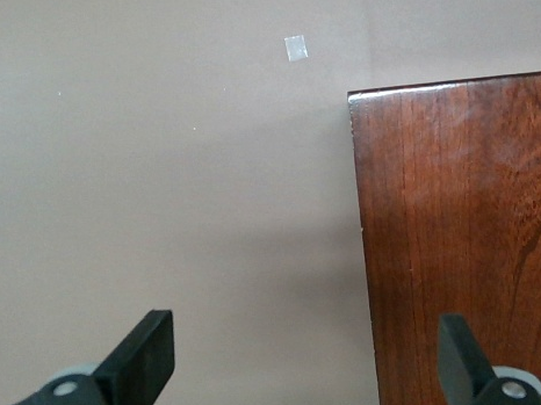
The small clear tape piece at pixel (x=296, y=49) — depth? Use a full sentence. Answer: The distance between the lens and the small clear tape piece at pixel (x=296, y=49) is 56.5 cm.
